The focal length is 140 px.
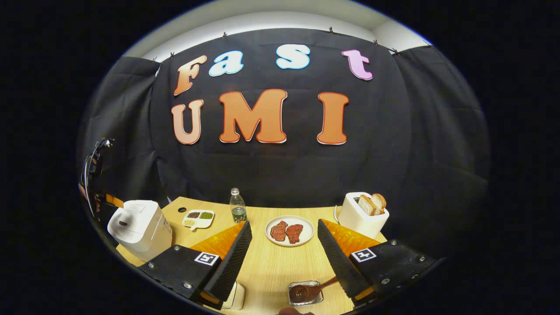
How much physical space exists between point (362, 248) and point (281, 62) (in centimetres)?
85.9

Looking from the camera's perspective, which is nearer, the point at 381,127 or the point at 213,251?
the point at 213,251

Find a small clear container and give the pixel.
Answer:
[305, 293]

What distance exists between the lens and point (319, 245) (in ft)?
1.387

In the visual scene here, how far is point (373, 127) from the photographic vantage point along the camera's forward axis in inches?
25.25

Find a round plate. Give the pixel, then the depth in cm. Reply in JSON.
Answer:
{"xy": [289, 230], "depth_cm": 51.3}

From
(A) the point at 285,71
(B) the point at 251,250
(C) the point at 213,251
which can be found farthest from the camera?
(A) the point at 285,71

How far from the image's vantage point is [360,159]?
2.290ft

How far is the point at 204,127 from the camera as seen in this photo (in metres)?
0.736

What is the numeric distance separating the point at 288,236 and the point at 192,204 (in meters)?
0.645

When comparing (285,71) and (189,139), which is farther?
(189,139)

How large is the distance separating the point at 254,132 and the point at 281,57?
0.522 meters

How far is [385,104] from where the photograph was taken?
0.589 metres

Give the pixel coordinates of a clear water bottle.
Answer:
(237, 206)

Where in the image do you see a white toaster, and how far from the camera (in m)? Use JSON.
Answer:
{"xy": [362, 214], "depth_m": 0.369}

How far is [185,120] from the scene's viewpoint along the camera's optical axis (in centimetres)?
73.5

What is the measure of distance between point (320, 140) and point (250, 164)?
1.336ft

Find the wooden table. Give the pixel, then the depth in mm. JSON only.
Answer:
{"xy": [271, 267], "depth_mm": 329}

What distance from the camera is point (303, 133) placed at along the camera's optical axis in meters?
0.697

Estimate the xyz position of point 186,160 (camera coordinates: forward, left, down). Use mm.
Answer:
(831, 666, 0)

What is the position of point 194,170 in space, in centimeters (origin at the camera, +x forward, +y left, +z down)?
(84.3, 59.5, 7.9)

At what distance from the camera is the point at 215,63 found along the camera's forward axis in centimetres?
60.1
